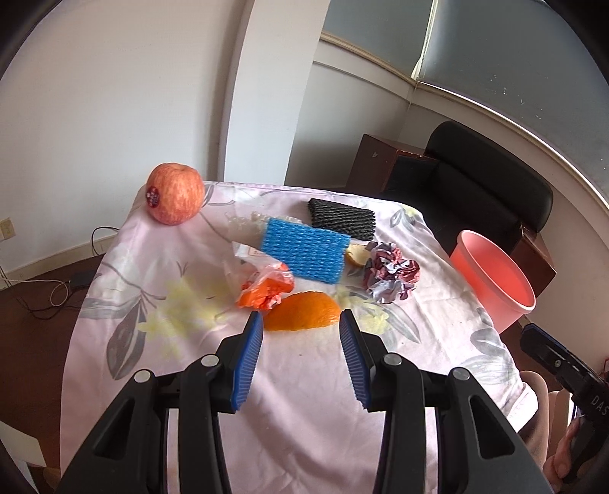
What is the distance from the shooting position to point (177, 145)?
709mm

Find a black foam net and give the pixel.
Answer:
[341,219]

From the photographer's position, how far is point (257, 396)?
15.2 cm

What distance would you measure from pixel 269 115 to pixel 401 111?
1.146 metres

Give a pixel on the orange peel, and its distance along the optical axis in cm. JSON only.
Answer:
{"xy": [303, 310], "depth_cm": 20.3}

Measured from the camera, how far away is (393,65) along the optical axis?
100.4 cm

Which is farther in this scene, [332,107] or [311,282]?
[332,107]

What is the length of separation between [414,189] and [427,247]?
81.2cm

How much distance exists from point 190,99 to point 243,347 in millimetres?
876

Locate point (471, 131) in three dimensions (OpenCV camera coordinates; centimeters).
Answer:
(96.0, -72.1, 93.3)

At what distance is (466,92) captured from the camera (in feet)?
2.997

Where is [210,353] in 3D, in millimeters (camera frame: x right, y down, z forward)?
(-75, 77, 168)

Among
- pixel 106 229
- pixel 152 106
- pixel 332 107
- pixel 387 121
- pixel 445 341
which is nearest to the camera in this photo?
pixel 445 341

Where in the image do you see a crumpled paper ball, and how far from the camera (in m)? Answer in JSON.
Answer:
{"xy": [390, 276], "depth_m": 0.256}

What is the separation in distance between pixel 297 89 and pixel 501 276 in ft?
2.864

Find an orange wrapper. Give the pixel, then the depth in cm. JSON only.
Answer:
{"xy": [267, 287], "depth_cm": 19.1}

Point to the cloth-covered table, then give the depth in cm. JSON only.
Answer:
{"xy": [305, 380], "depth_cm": 17.2}

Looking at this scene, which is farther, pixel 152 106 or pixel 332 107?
pixel 332 107

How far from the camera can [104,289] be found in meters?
0.168

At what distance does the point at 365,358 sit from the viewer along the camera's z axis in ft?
0.262

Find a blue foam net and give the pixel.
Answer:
(305, 251)

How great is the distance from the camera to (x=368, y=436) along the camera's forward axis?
0.140 metres

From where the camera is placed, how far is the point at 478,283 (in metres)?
0.299
